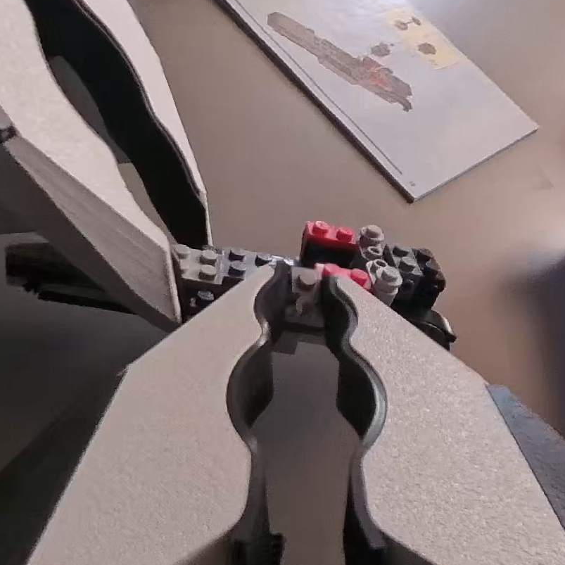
The distance from the camera to the model seen at (369, 267) is 16.5 centimeters.
The photo places point (251, 264) at a depth of 17.1 centimeters.
Between the model seen at (369, 267) and point (344, 530), the distance is 8.3 centimeters.
As for point (359, 64) and point (549, 336), the farther away is point (359, 64).
The actual distance between point (250, 139) and point (251, 264) is close to 10.4 centimeters.
The camera sees point (344, 530) at a depth of 17.0 centimeters.
From where the picture was taken, point (250, 139) is about 25.7 centimeters away.
